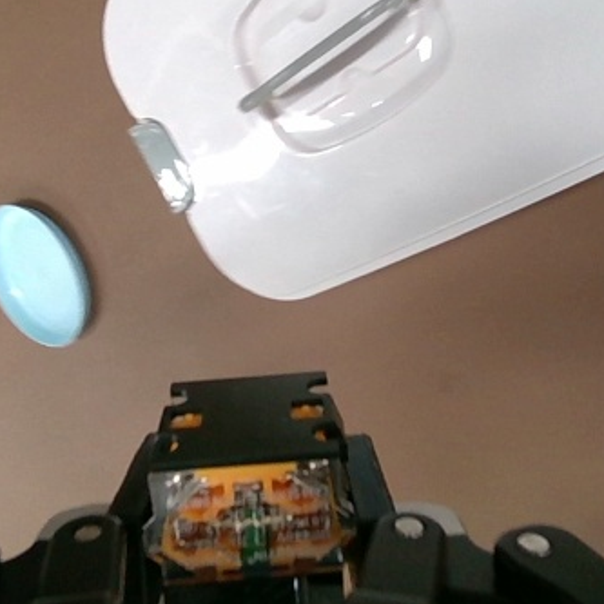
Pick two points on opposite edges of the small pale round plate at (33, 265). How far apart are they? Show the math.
Actual size ≈ 18.6 cm
Edge pixels: (2, 206), (70, 342)
Size in pixels = √((70 - 2)² + (342 - 206)²) = 152 px
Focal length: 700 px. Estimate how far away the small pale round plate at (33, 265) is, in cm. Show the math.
Depth = focal length × actual size / size in pixels = 700 × 18.6 / 152 = 85.7 cm
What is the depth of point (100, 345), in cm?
85.8
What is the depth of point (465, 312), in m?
0.561
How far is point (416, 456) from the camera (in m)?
0.636
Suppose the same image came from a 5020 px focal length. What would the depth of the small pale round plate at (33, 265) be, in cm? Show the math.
Depth = focal length × actual size / size in pixels = 5020 × 18.6 / 152 = 614.3 cm
